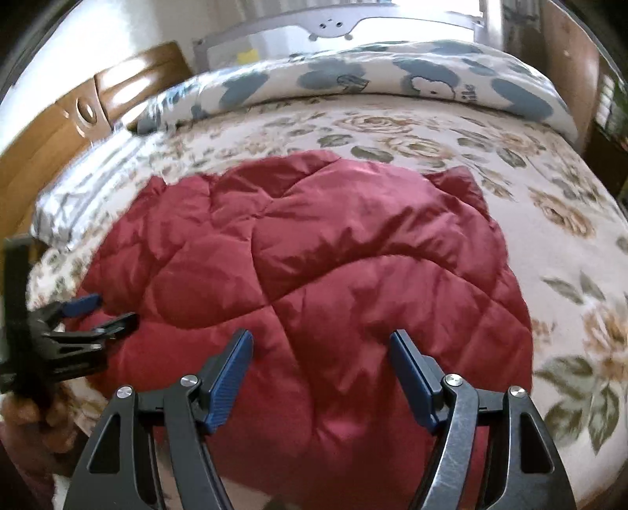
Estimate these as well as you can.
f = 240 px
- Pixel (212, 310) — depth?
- 13.7 centimeters
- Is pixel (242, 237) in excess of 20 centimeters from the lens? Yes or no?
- no
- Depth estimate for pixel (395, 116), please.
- 50.7 centimeters
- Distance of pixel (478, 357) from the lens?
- 11.2 centimeters
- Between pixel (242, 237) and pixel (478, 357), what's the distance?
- 17.7 centimeters
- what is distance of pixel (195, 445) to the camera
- 4.4 centimeters
